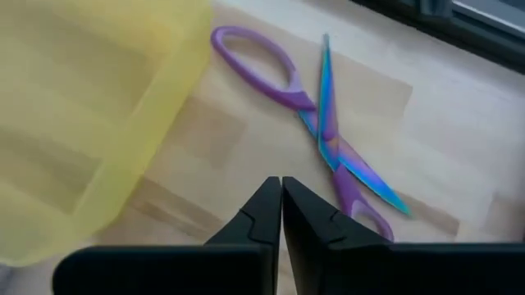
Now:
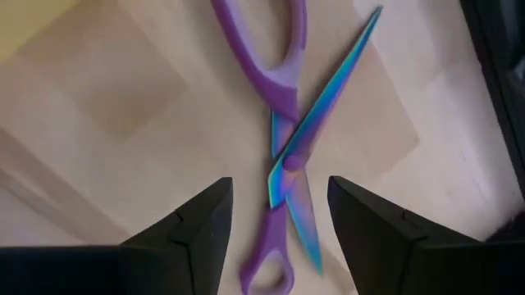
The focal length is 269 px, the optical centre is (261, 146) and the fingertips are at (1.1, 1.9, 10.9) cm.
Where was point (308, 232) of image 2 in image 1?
[374, 182]
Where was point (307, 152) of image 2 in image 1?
[334, 123]
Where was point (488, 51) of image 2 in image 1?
[406, 17]
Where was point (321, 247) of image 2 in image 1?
[397, 195]
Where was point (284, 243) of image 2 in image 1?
[360, 196]
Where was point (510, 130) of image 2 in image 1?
[471, 46]
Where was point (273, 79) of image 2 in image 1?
[287, 92]
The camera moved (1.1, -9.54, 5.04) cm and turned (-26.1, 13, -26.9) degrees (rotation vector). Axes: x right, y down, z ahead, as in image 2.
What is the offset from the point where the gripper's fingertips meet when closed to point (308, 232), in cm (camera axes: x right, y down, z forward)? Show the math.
Same point in image 1: (374, 182)
Lens distortion: small
With the camera's turn undone = (374, 182) rotated by (26.1, -13, 26.9) degrees = (310, 94)
Shift in y = 94 - 232 = -138 px
Pixels from centre = 94 - 146 = -52 px
Depth = (focal length * move down - pixels from centre * move ahead) / shift = (269 * (-9.54) - (-52) * 5.04) / (-138) = (-2566.26 - (-262.08)) / (-138) = -2304.18 / (-138) = 16.7 cm
Right of the camera = (x - centre x) * depth / focal length = (308 - 261) * 16.7 / 269 = 2.9 cm
Down from the camera = (y - centre y) * depth / focal length = (232 - 146) * 16.7 / 269 = 5.3 cm
From the fingertips = (right, down, depth) - fingertips = (2.9, 5.3, 16.7) - (1.1, 1.9, 10.9) = (1.8, 3.4, 5.8) cm
Between the fingers? no
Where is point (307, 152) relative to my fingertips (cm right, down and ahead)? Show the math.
Same point in image 1: (334, 123)
Lens distortion: small
With the camera's turn undone = (334, 123) rotated by (26.1, -13, 26.9) degrees = (310, 20)
Shift in y = 20 - 152 = -132 px
Pixels from centre = 20 - 146 = -126 px
Depth = (focal length * move down - pixels from centre * move ahead) / shift = (269 * (-9.54) - (-126) * 5.04) / (-132) = (-2566.26 - (-635.04)) / (-132) = -1931.22 / (-132) = 14.6 cm
Right of the camera = (x - centre x) * depth / focal length = (307 - 261) * 14.6 / 269 = 2.5 cm
Down from the camera = (y - centre y) * depth / focal length = (152 - 146) * 14.6 / 269 = 0.3 cm
From the fingertips = (right, down, depth) - fingertips = (2.5, 0.3, 14.6) - (1.1, 1.9, 10.9) = (1.4, -1.6, 3.7) cm
Between the fingers? no
